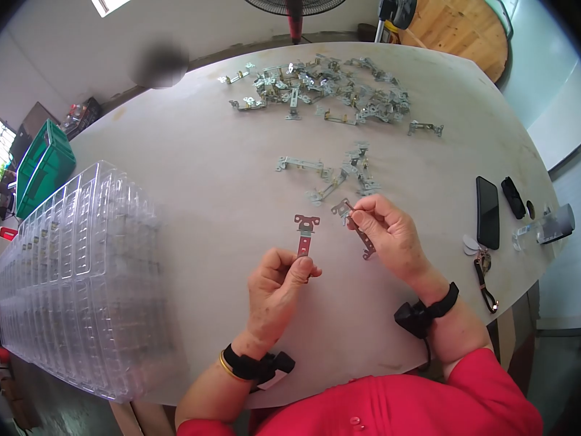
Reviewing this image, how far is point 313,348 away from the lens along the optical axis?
1.049ft

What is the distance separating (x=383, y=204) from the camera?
28.8 centimetres

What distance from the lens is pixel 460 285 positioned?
1.060 ft

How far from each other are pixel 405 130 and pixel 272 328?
480 mm

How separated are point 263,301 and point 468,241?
1.374 ft

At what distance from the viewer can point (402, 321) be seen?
28.1cm

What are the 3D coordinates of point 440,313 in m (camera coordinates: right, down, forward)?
(0.229, 0.141, 0.259)

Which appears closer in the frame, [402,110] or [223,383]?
[223,383]

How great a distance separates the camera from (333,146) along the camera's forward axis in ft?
1.41

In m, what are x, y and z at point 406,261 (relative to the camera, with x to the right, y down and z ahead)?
(0.153, 0.056, 0.261)

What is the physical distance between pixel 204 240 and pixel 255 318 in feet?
0.65

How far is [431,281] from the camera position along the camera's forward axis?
0.849 ft

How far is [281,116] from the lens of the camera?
0.47 metres

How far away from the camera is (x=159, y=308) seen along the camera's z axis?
29.3 centimetres

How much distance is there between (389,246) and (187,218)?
364mm

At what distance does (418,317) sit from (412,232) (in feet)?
0.43

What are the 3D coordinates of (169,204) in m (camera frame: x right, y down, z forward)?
(-0.254, -0.031, 0.424)

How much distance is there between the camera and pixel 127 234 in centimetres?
29.5

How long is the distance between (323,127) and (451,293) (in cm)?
39.7
